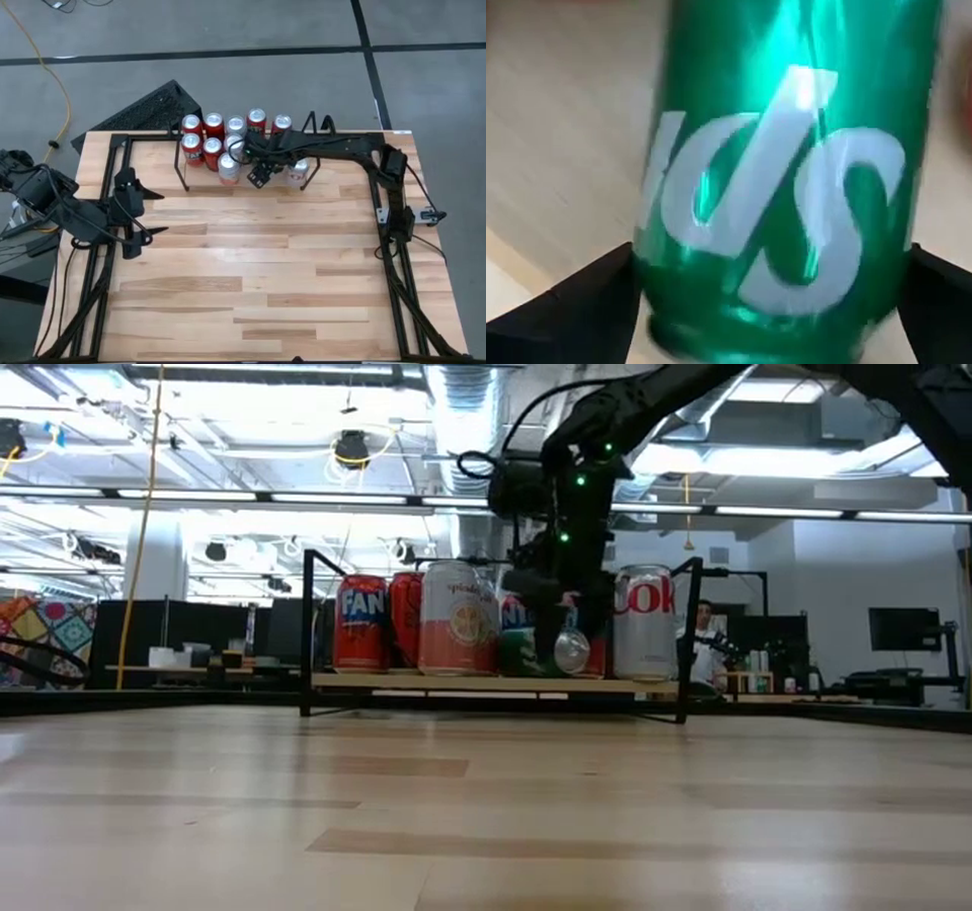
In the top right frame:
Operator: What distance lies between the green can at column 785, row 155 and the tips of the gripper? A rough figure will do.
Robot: 5 cm
